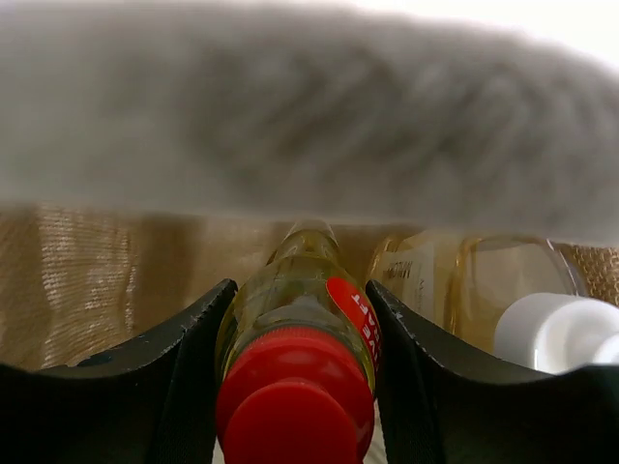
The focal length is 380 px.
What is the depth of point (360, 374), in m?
0.08
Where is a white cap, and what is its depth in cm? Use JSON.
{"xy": [548, 333], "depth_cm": 9.3}
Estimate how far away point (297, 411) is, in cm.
7.1
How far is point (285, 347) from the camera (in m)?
0.08
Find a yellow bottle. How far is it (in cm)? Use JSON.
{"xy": [297, 348], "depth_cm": 8.1}
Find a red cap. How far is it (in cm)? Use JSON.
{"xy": [295, 400], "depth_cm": 7.1}
